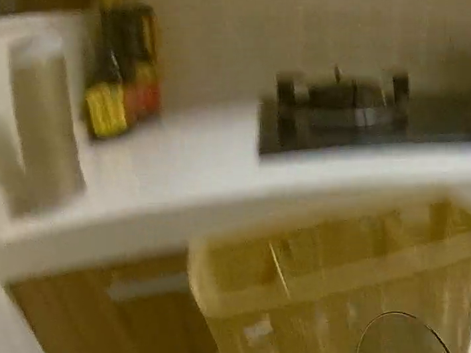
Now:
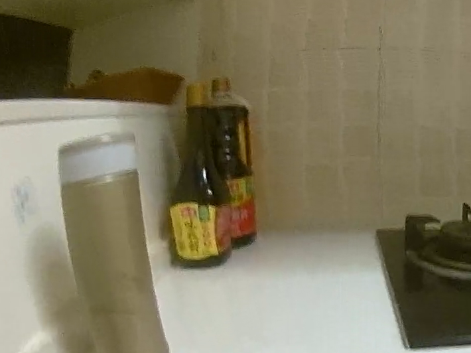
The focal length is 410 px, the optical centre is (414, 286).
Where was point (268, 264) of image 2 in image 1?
[167, 128]
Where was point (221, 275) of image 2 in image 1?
[128, 139]
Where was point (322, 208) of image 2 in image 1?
[217, 84]
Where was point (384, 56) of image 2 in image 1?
out of view
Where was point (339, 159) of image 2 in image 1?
[231, 41]
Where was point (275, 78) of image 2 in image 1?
out of view
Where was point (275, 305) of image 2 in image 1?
[168, 151]
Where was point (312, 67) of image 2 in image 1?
out of view
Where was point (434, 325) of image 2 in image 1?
[285, 147]
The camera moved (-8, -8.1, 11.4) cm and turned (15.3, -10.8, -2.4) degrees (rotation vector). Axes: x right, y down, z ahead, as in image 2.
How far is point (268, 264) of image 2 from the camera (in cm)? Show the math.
In image 1: (167, 128)
Lens distortion: too large to triangulate
Estimated depth: about 57.3 cm
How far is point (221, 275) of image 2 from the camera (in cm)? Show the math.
In image 1: (128, 139)
Lens distortion: too large to triangulate
Estimated depth: about 52.3 cm
